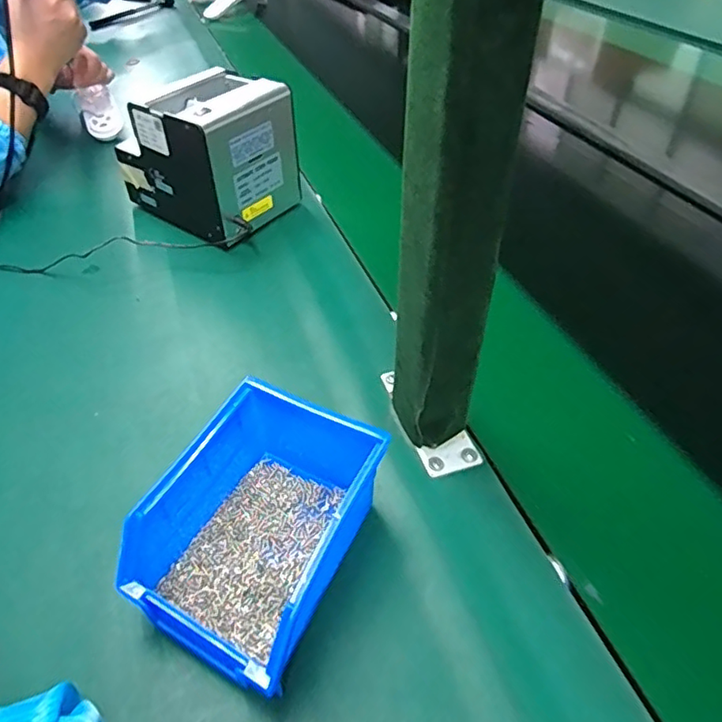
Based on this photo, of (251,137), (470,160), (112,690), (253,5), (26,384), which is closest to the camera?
(470,160)

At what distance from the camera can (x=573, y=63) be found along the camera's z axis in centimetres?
232.9

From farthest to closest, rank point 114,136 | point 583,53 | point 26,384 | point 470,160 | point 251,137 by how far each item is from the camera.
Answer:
1. point 583,53
2. point 114,136
3. point 251,137
4. point 26,384
5. point 470,160

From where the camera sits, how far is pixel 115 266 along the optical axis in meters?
0.576

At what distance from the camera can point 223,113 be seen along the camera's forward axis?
1.700 ft

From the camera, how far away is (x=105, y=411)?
0.451 m

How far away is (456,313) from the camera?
1.124 feet

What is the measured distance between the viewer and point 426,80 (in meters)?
0.253

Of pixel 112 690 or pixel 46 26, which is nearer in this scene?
pixel 112 690

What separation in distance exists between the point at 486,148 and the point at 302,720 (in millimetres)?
306

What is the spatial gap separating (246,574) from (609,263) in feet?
3.767

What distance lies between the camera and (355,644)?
0.339 m

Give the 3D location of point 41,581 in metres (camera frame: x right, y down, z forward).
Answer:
(-0.203, 0.138, 0.358)

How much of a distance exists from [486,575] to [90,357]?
0.366 m

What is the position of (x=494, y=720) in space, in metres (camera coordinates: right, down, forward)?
(0.066, 0.181, 0.319)

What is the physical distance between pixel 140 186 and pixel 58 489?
373 mm

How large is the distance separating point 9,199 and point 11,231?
94 mm

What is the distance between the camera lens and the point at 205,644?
1.005 feet

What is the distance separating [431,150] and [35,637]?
13.97 inches

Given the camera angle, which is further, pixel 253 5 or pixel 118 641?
pixel 253 5

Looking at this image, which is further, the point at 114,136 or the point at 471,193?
the point at 114,136

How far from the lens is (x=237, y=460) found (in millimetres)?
387

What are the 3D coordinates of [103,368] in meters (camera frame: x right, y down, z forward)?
(-0.227, 0.006, 0.481)
